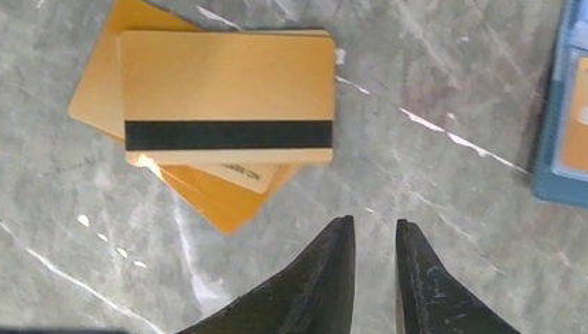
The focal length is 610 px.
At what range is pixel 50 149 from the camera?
0.267m

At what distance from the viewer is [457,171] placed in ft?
0.954

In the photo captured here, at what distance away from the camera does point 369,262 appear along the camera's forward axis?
29.5 cm

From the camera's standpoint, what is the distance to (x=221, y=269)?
0.941ft

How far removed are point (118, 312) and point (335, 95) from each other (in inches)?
5.33

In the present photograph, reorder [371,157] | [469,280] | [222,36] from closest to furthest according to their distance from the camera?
1. [222,36]
2. [371,157]
3. [469,280]

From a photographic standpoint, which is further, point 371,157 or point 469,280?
point 469,280

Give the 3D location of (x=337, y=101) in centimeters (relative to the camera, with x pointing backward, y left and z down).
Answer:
(-27.6, -2.0, -3.0)

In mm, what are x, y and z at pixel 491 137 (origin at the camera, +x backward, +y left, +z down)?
(-289, -97, -14)

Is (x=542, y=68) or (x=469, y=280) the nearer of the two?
(x=542, y=68)

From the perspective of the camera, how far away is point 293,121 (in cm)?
26.9

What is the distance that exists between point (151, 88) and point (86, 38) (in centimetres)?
3.1

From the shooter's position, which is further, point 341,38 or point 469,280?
point 469,280

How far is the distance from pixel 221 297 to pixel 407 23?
0.152 m

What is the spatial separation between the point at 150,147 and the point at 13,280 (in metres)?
0.081

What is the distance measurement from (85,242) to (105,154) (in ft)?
0.128

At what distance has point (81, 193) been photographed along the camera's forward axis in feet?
0.893

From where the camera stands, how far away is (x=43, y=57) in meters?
0.259

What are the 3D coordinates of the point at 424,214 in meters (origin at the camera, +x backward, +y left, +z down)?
(-0.294, -0.064, 0.023)

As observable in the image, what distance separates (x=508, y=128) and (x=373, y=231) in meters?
0.083

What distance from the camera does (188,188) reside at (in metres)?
0.275

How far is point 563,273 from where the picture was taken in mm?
311

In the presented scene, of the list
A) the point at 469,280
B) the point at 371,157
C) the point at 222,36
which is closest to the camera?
the point at 222,36
